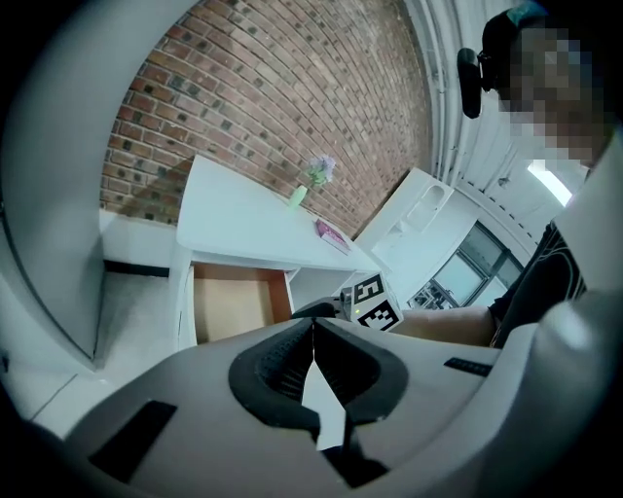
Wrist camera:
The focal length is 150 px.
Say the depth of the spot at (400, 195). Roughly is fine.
approximately 5 feet

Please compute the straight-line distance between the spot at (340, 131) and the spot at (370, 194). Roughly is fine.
approximately 3 feet

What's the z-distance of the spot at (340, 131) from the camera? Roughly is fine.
approximately 3 feet

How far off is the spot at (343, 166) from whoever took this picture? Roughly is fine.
approximately 3 feet

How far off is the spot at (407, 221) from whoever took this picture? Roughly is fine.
approximately 5 feet

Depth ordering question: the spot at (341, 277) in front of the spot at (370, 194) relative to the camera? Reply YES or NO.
YES

